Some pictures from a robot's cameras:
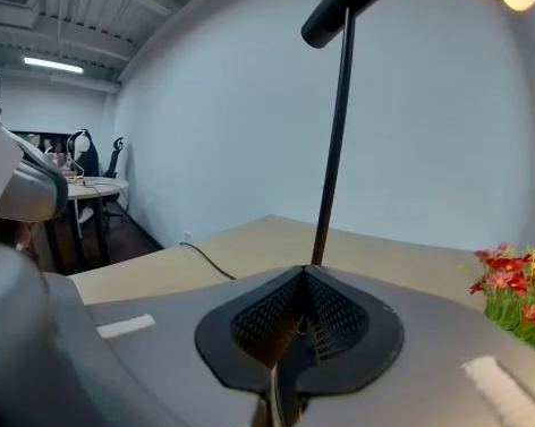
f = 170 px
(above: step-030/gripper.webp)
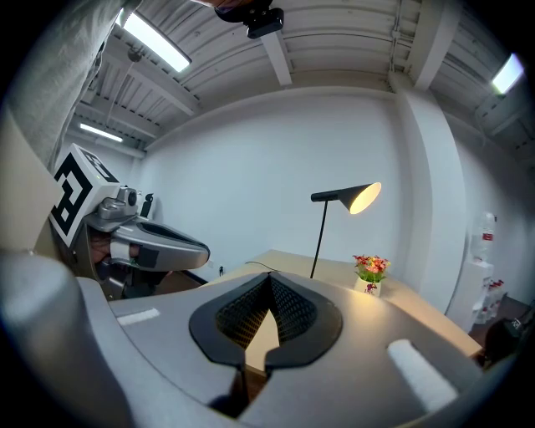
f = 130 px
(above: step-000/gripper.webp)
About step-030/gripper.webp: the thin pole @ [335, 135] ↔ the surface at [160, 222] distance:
199.6 centimetres
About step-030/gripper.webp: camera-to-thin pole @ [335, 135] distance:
13.6 centimetres
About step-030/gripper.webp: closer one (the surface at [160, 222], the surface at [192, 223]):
the surface at [192, 223]
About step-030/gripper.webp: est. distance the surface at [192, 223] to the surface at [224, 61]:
118.3 centimetres
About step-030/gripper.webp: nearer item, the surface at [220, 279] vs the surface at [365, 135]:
the surface at [220, 279]
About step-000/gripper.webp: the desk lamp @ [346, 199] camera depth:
41.0 centimetres
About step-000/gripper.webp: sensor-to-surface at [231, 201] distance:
140.0 centimetres
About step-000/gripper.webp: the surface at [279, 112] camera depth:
128.4 centimetres
